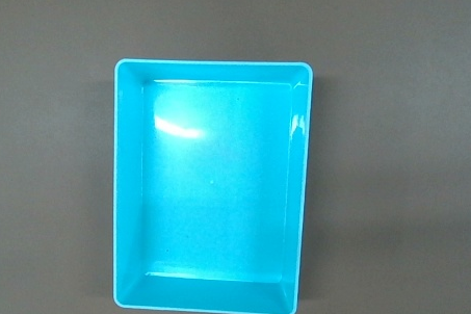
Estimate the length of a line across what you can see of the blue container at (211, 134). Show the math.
Physical span ≈ 32.4 cm
Opposite edges: (209, 311), (214, 61)
Apparent span = sqrt((214 - 209)^2 + (311 - 61)^2) = 250 px
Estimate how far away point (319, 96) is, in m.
0.584
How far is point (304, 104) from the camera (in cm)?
50.8
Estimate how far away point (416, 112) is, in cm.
57.8
